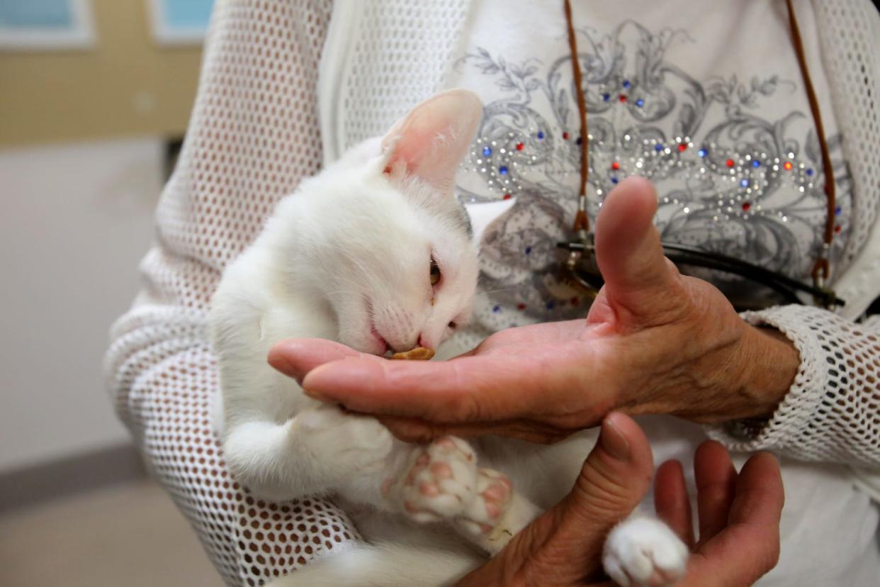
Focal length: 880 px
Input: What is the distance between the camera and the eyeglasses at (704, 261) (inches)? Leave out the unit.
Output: 14.4
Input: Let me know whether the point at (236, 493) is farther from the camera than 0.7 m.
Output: No.
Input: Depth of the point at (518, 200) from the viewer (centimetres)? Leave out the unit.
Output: 38.2
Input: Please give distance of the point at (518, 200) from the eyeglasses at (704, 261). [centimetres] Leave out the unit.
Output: 8.2
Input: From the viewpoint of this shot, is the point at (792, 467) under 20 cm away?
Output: No.
